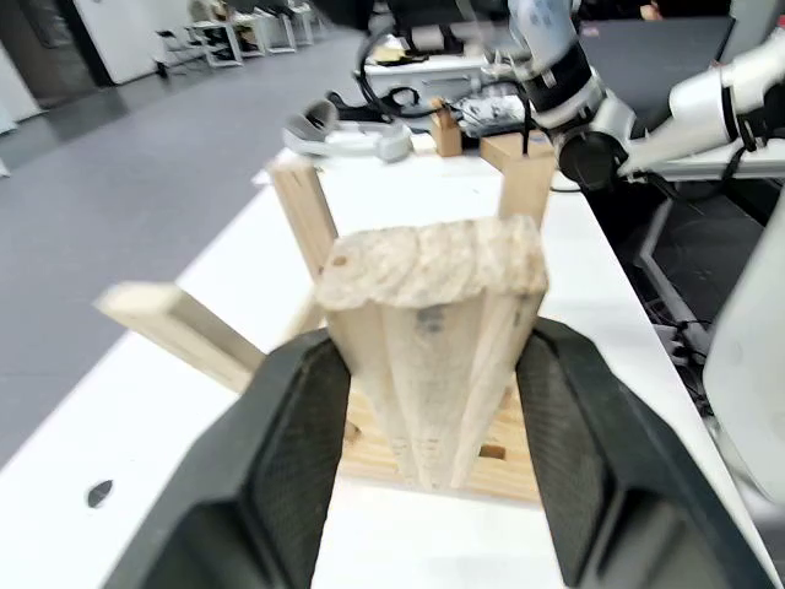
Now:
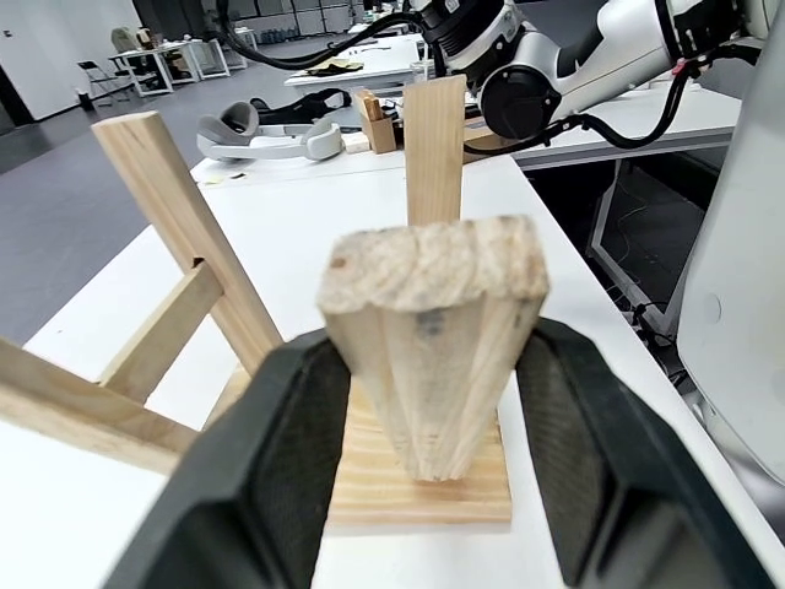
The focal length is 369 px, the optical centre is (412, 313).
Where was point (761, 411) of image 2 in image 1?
[762, 440]
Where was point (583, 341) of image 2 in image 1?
on the gripper
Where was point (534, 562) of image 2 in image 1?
hidden
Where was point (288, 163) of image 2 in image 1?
[361, 162]
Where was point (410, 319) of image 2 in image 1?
moved
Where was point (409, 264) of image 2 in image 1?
moved
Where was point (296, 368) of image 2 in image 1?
on the gripper
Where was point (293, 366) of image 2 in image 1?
on the gripper
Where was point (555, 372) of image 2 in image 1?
on the gripper
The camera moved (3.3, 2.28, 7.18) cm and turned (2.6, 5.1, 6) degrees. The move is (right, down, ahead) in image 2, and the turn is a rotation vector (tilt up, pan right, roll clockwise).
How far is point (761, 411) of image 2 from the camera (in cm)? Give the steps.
Match in image 1: (762, 440)
Lens distortion: small
Corrected for the turn = (762, 440) rotated by (-2.6, -5.1, -6) degrees = (720, 415)
Shift in x = 720 - 761 = -41 px
Pixels from centre = 720 - 412 = 308 px
Depth = (focal length · move right - pixels from centre · move ahead) / shift = (369 · 3.3 - 308 · 7.18) / (-41) = (1217.7 - 2211.44) / (-41) = -993.74 / (-41) = 24.2 cm
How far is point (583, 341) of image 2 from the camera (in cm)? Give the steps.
Match in image 1: it moves with the camera, so can't triangulate
Depth by eye ≈ 7.6 cm
